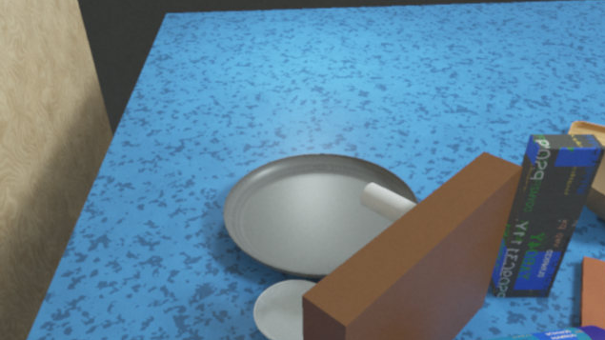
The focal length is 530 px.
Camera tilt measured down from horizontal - 34°
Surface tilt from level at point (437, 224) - 0°
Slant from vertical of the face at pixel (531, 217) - 0°
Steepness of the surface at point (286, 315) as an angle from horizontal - 0°
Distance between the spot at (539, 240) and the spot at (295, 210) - 26.6 cm
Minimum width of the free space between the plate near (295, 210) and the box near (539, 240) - 8.2 cm
